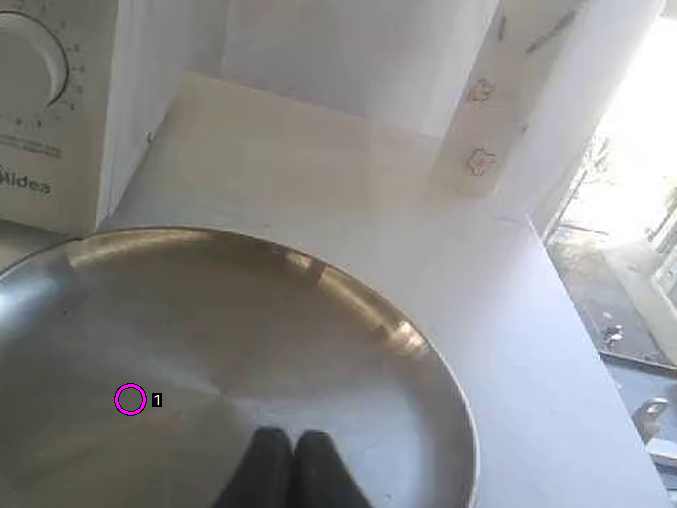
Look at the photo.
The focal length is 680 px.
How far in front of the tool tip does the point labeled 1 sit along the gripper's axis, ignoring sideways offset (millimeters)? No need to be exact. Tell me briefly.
Looks like 200 mm.
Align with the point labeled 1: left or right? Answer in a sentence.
I'd say left.
